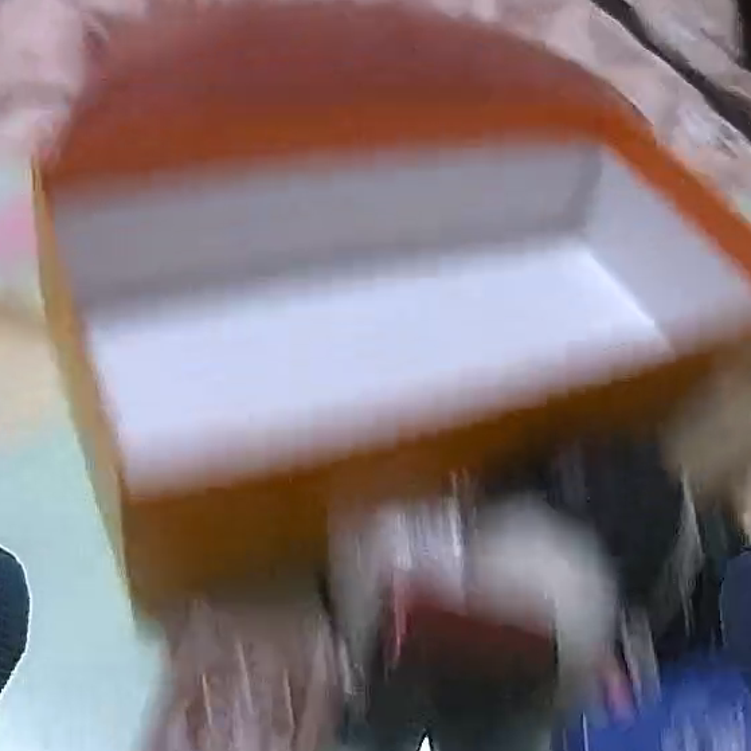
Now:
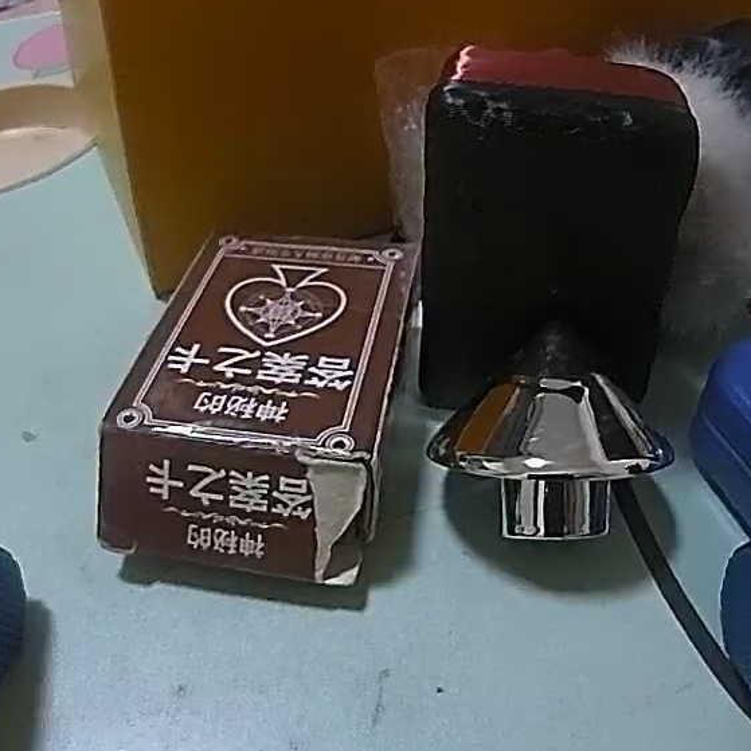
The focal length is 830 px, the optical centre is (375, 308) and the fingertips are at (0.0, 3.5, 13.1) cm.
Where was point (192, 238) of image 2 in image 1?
[168, 586]
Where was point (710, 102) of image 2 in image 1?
[576, 590]
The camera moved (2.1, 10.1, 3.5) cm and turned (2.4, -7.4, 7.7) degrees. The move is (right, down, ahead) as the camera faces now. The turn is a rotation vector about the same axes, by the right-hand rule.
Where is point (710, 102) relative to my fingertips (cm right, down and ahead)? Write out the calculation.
Same point in image 1: (576, 590)
Lens distortion: significant, but it mostly cancels in the depth
With the camera's turn undone = (576, 590) rotated by (-2.4, 7.4, -7.7) degrees = (739, 604)
Shift in y = 604 − 102 = 502 px
Pixels from centre = 604 − 308 = 296 px
Depth = (focal length × move down − pixels from centre × move ahead) ÷ shift = (830 × 10.1 − 296 × 3.5) ÷ 502 = (8383 − 1036) ÷ 502 = 7347 ÷ 502 = 14.6 cm
Right of the camera ≈ 6.4 cm
Down from the camera ≈ -3.9 cm
From the fingertips = (right, down, depth) − fingertips = (6.4, -3.9, 14.6) − (0.0, 3.5, 13.1) = (6.4, -7.4, 1.5) cm
Would the fingertips close on that exact spot? no
